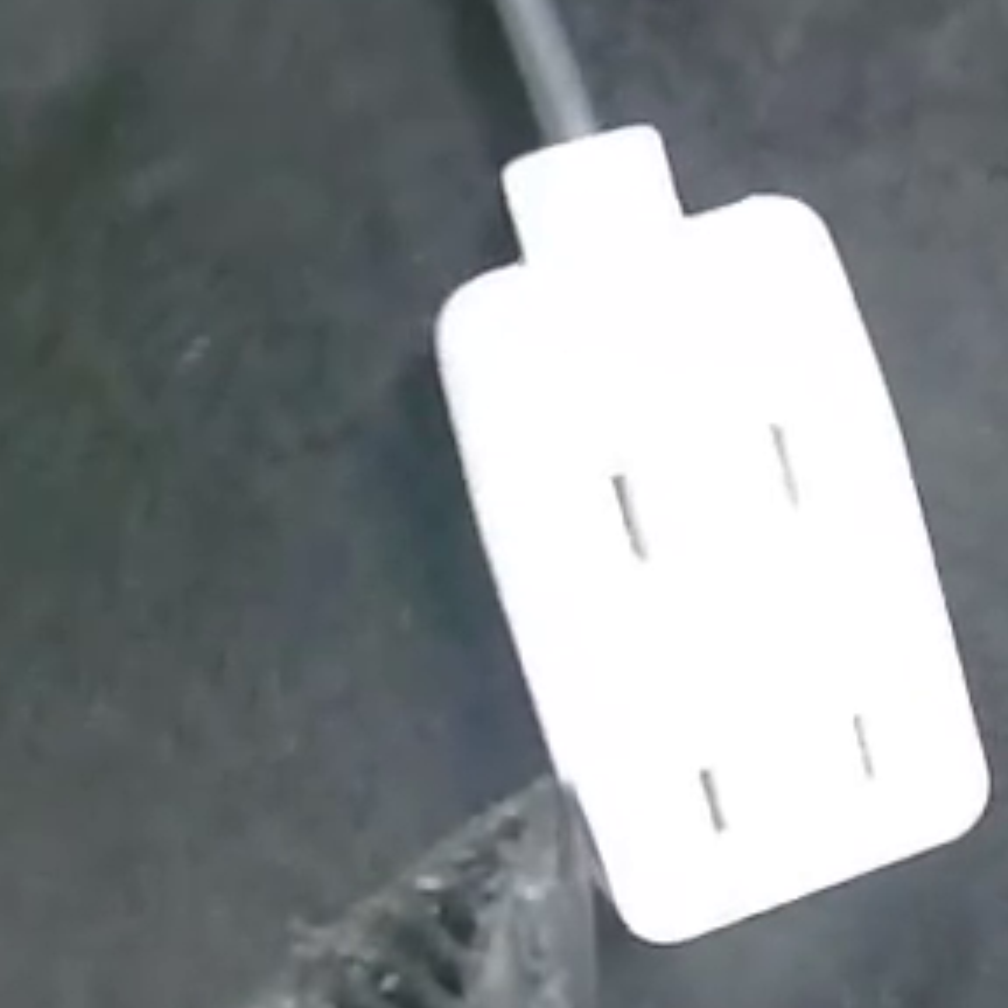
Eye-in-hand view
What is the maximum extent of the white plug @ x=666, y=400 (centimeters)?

6.0

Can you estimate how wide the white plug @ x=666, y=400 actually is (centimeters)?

3.2

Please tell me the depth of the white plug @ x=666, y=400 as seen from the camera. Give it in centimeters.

11.7

